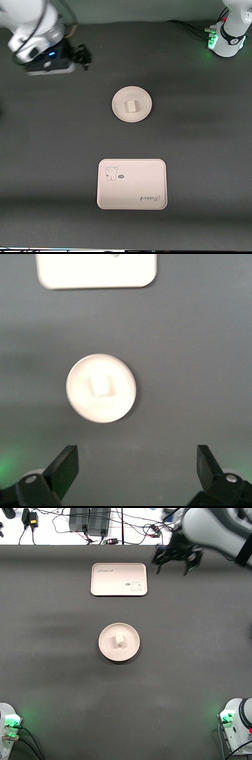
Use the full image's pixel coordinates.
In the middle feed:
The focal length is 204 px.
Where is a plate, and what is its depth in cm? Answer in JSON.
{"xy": [101, 388], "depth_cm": 54.8}
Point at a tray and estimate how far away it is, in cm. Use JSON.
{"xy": [96, 272], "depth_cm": 52.4}
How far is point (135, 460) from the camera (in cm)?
64.5
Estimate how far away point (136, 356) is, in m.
0.569
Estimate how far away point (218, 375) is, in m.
0.562
